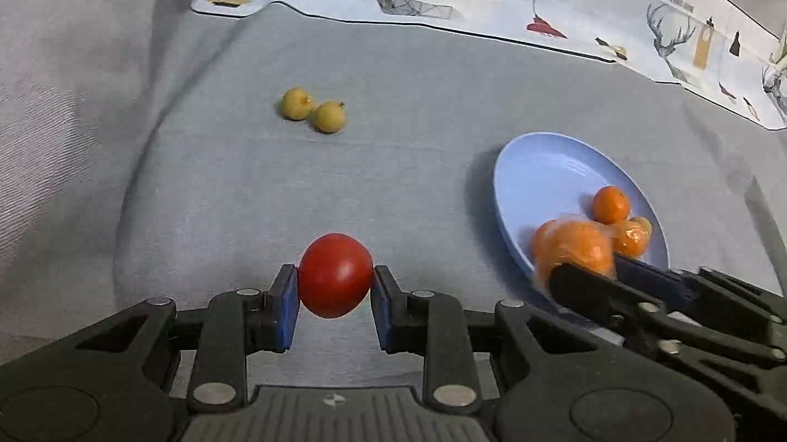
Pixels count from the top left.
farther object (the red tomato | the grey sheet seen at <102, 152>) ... the grey sheet
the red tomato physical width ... 0.027 meters
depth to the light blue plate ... 0.354 meters
